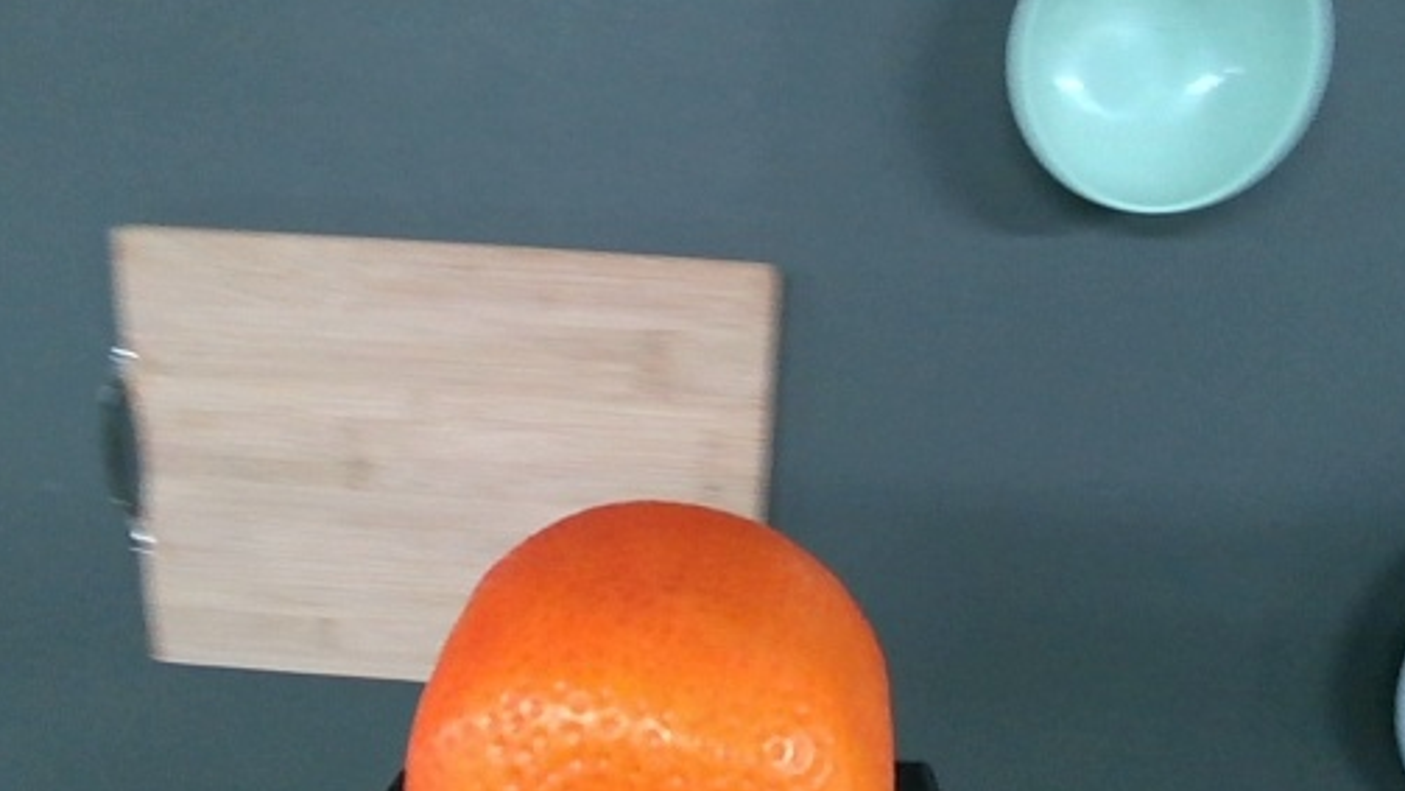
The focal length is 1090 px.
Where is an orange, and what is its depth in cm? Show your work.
Location: (649, 767)
Opposite edges: (406, 785), (892, 785)
Size in pixels = 892 − 406 = 486 px
Physical size ≈ 5.9 cm
Depth = focal length × physical size ÷ size in pixels = 1090 × 5.9 ÷ 486 = 13.2 cm
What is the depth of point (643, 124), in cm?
53.2
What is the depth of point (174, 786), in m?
0.633
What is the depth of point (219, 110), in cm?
53.4
